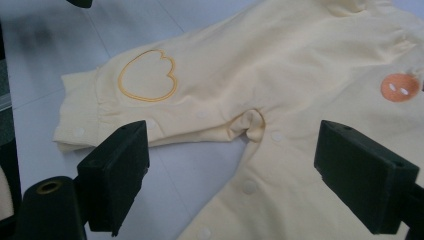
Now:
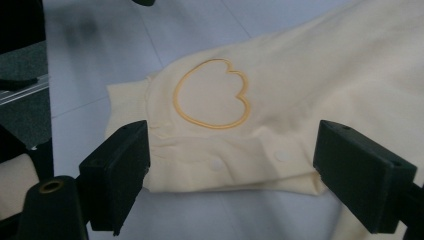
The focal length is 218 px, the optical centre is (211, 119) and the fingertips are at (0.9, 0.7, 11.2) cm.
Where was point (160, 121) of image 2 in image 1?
[107, 98]
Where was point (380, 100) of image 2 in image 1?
[276, 70]
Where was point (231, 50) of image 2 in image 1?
[165, 43]
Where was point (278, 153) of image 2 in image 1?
[199, 113]
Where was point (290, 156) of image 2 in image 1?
[209, 114]
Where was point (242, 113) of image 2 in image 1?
[171, 87]
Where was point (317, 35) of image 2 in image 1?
[229, 26]
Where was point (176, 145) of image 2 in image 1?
[119, 114]
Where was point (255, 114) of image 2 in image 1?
[181, 86]
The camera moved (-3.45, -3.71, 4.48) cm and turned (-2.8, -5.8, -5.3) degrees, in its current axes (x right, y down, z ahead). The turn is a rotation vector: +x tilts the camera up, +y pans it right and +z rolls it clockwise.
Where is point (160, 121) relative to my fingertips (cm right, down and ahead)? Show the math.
Match in image 1: (107, 98)
Lens distortion: small
With the camera's turn undone = (107, 98) rotated by (2.8, 5.8, 5.3) degrees = (135, 80)
Parallax in y = 80 - 121 = -41 px
Pixels from centre = 80 - 119 = -39 px
Depth = (focal length · move down - pixels from centre · move ahead) / parallax = (218 · (-3.71) - (-39) · 4.48) / (-41) = (-808.78 - (-174.72)) / (-41) = -634.06 / (-41) = 15.5 cm
Right of the camera = (x - centre x) · depth / focal length = (160 - 211) · 15.5 / 218 = -3.6 cm
Down from the camera = (y - centre y) · depth / focal length = (121 - 119) · 15.5 / 218 = 0.1 cm
From the fingertips = (right, down, depth) - fingertips = (-3.6, 0.1, 15.5) - (0.9, 0.7, 11.2) = (-4.5, -0.6, 4.3) cm
Would closing now pinch that exact spot? no
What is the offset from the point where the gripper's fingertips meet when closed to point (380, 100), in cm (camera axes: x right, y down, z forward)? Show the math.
Match in image 1: (276, 70)
Lens distortion: small
With the camera's turn undone = (276, 70) rotated by (2.8, 5.8, 5.3) degrees = (307, 64)
Parallax in x = 307 - 380 = -73 px
Pixels from centre = 307 - 211 = 96 px
Depth = (focal length · move right - pixels from centre · move ahead) / parallax = (218 · (-3.45) - 96 · 4.48) / (-73) = (-752.1 - 430.08) / (-73) = -1182.18 / (-73) = 16.2 cm
Right of the camera = (x - centre x) · depth / focal length = (380 - 211) · 16.2 / 218 = 12.6 cm
Down from the camera = (y - centre y) · depth / focal length = (100 - 119) · 16.2 / 218 = -1.4 cm
From the fingertips = (right, down, depth) - fingertips = (12.6, -1.4, 16.2) - (0.9, 0.7, 11.2) = (11.7, -2.1, 5.0) cm
Would closing now pinch that exact spot? no
